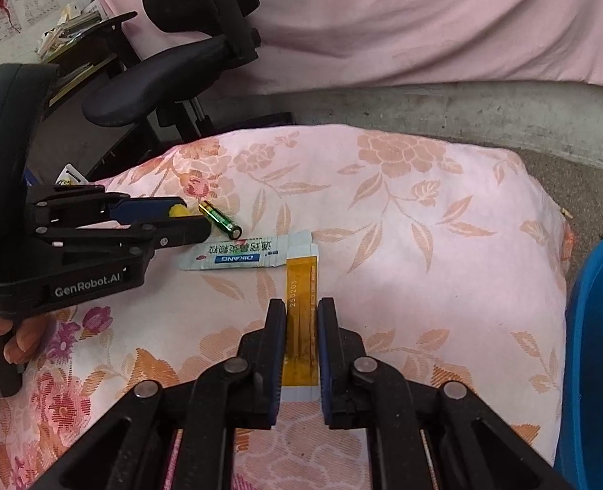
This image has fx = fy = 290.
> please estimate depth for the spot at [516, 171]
16.7 cm
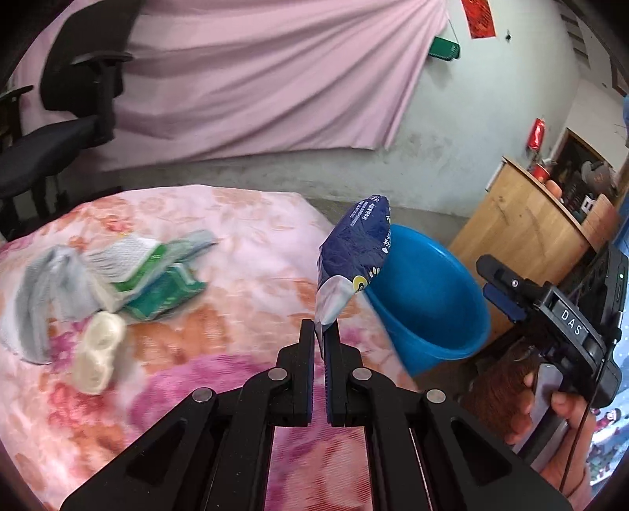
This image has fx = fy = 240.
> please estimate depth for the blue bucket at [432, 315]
44.4 cm
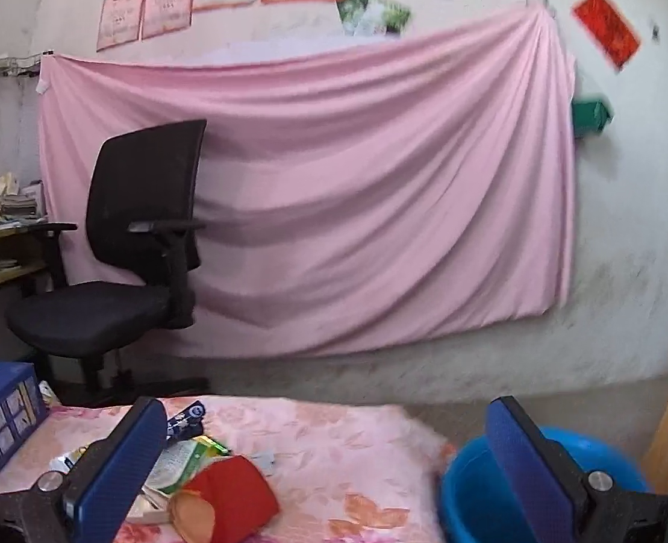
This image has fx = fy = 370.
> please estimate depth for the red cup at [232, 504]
21.9 cm
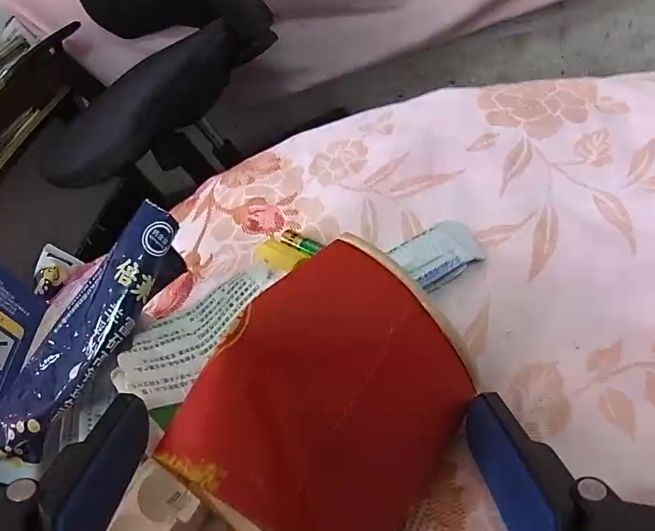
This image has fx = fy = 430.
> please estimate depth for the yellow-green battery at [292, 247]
20.1 cm
